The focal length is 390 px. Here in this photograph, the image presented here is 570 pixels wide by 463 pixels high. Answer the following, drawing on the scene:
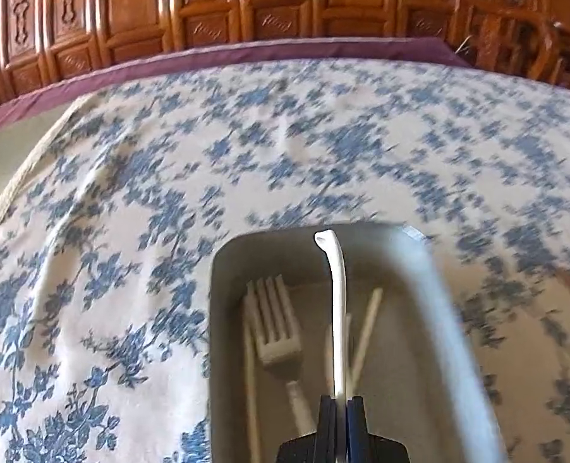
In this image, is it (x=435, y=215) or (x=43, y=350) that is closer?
(x=43, y=350)

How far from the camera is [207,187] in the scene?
0.358 metres

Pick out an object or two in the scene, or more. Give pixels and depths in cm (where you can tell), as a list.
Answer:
- pale fork [275, 324]: 23.3 cm
- knife [340, 318]
- grey tray [226, 286]: 22.4 cm
- blue-flowered tablecloth [90, 235]: 32.7 cm

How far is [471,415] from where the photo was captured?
0.153 meters

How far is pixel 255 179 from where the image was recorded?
14.27 inches

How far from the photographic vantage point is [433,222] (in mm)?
309

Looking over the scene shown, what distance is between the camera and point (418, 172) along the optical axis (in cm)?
36.4

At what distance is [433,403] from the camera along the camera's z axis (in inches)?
7.65

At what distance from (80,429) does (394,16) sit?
1330 mm

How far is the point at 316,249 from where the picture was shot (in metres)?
0.240

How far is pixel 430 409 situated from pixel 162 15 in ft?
4.382

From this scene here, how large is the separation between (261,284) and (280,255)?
2.3cm

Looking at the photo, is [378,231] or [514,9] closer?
[378,231]

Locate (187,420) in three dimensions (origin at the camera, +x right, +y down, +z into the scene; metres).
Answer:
(-0.059, 0.104, 0.198)

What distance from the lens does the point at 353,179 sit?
355 mm

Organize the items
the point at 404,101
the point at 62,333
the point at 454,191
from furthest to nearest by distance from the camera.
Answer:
the point at 404,101 > the point at 454,191 > the point at 62,333

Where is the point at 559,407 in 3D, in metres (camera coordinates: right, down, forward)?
(0.173, 0.104, 0.181)

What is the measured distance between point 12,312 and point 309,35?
117.5 cm
